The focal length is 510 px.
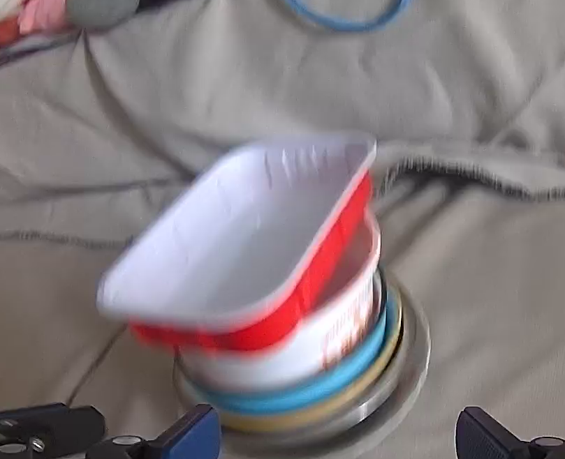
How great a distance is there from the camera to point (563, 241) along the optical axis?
44.1cm

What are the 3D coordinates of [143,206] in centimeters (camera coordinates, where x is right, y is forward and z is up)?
(-20.8, 76.2, 3.8)

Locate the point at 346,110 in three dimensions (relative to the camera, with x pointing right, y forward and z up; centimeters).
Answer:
(7.9, 64.8, 15.2)

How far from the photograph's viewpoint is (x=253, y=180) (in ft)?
1.23

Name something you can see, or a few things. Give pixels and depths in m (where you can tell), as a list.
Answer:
- grey blanket (539, 52): 0.523 m
- tilted red square bowl (246, 247): 0.324 m
- grey plate (411, 358): 0.316 m
- white round bowl (288, 355)

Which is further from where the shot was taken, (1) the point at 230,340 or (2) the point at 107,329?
(2) the point at 107,329

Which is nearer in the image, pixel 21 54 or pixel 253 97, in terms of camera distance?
pixel 253 97

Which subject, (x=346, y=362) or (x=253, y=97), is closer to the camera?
(x=346, y=362)

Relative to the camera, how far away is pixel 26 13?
33.58 inches

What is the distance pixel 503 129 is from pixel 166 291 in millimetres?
468

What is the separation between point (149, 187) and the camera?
2.613ft

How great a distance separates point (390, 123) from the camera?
0.64 meters

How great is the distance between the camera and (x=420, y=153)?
2.025 ft

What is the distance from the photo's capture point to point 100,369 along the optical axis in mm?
500

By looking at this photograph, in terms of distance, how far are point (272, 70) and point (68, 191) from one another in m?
0.46

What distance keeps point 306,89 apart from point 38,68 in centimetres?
49.4

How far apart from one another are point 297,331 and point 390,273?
19.7 cm

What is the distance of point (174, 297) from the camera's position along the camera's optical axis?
0.28 metres
